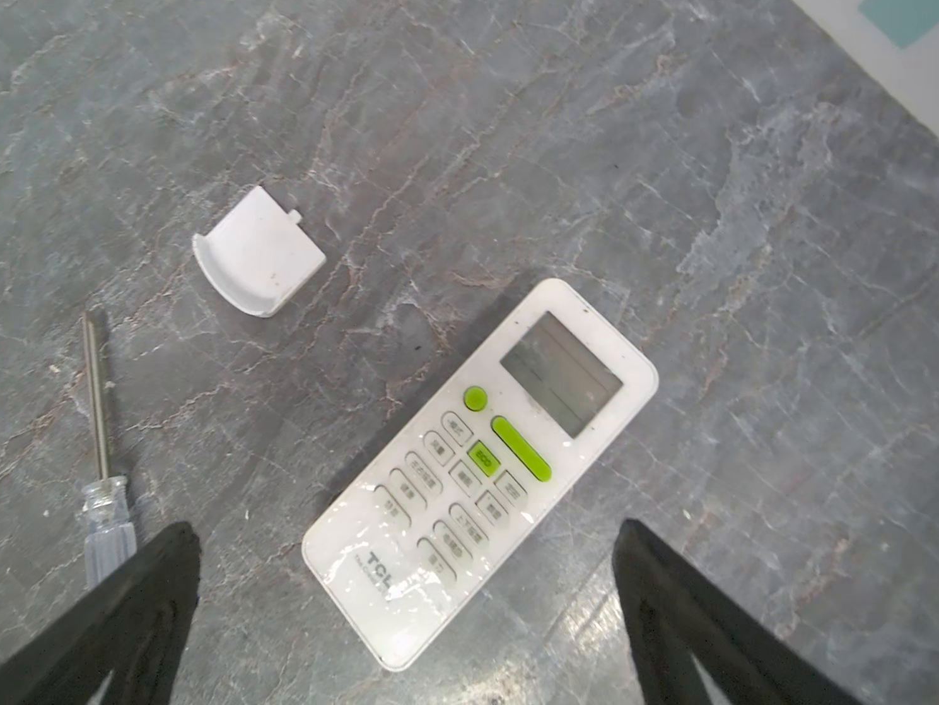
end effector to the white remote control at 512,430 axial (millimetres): 58
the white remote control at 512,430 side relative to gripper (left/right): right
